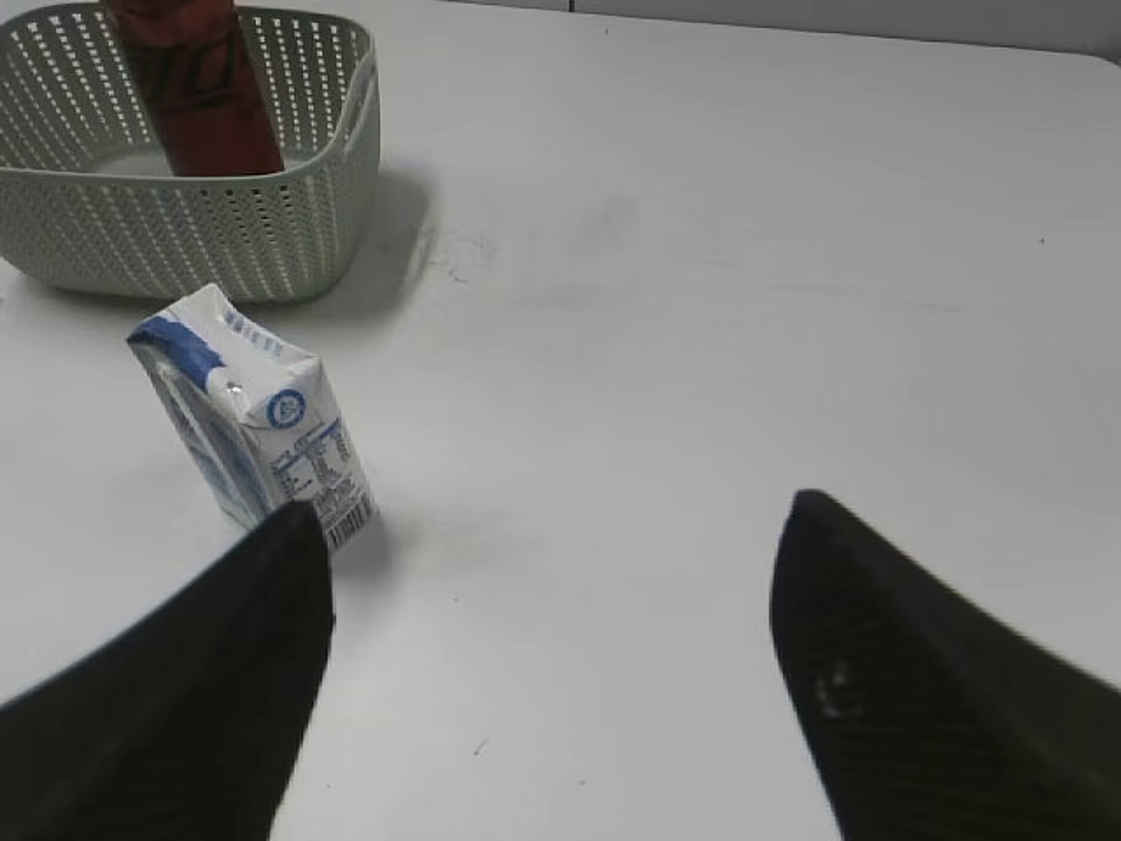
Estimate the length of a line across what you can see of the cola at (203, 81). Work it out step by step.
Real span ≈ 5.2 cm
Endpoints: (143, 101), (253, 66)
Span in the image = √((253 - 143)² + (101 - 66)²) = 115 px
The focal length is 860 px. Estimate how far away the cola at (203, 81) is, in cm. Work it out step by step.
Depth = focal length · real span / span in the image = 860 · 5.2 / 115 = 38.9 cm
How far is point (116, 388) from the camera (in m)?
0.42
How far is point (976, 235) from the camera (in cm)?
47.1
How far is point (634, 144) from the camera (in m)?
0.54
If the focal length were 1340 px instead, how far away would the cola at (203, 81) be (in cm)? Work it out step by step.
Depth = focal length · real span / span in the image = 1340 · 5.2 / 115 = 60.6 cm
